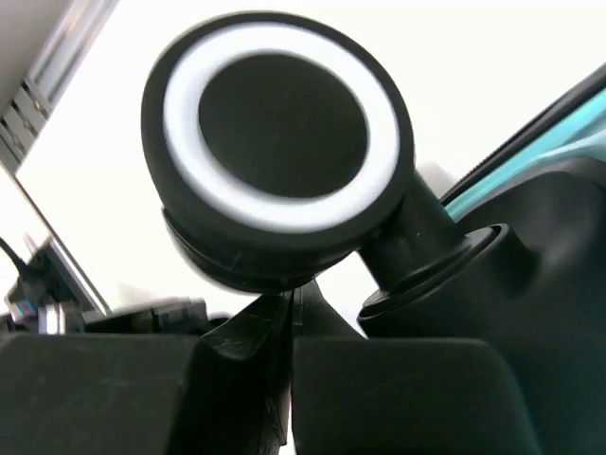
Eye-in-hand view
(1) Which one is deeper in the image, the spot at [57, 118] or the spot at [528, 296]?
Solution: The spot at [57, 118]
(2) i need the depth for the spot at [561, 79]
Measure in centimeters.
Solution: Approx. 24.4 centimeters
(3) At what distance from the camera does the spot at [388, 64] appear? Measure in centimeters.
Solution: Approx. 27.8 centimeters
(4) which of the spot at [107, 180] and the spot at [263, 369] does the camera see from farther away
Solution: The spot at [107, 180]
